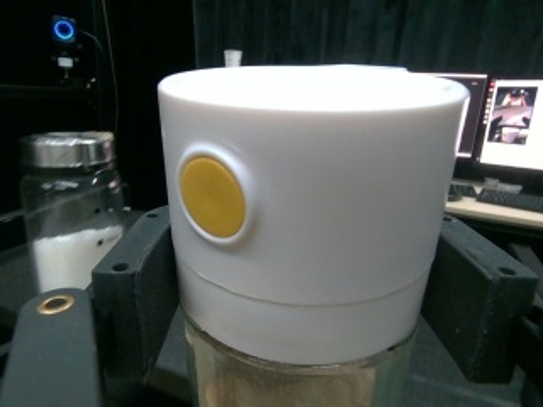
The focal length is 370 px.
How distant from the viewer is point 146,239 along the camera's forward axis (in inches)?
3.09

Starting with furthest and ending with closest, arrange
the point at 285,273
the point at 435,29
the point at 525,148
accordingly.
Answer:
the point at 435,29, the point at 525,148, the point at 285,273

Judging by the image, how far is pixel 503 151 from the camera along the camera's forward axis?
1734 millimetres

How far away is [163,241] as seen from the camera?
8.1cm

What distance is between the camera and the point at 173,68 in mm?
1243

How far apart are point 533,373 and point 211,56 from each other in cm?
267.0

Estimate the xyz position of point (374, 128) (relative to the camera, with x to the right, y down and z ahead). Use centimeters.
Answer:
(1.5, -1.1, 5.4)

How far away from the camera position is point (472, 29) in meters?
1.894

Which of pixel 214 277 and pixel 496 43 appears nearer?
pixel 214 277

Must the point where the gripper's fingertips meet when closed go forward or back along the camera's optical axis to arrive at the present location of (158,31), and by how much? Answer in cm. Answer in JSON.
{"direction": "forward", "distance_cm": 111.4}

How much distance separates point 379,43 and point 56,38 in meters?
1.636

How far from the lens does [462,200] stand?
4.925 feet

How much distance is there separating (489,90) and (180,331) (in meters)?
1.948

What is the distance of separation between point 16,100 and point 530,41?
7.222 ft

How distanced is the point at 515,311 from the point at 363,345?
1.13 inches

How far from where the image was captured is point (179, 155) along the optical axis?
0.064m

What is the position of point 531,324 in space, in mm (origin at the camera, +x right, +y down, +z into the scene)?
(47, 22, 68)

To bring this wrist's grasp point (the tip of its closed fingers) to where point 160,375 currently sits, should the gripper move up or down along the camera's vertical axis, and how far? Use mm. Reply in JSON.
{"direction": "down", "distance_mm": 86}

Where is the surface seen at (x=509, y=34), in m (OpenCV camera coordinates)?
(1.172, -0.831, 1.830)

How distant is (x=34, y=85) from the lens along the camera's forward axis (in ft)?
3.857

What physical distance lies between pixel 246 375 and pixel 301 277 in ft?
0.087

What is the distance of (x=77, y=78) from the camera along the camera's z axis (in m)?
1.288

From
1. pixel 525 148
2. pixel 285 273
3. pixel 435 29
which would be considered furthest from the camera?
pixel 435 29

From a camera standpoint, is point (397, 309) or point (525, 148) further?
point (525, 148)

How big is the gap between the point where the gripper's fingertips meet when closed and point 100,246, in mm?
165

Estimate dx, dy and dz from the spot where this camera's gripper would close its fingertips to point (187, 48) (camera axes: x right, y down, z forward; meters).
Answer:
(-0.283, -0.518, 1.092)
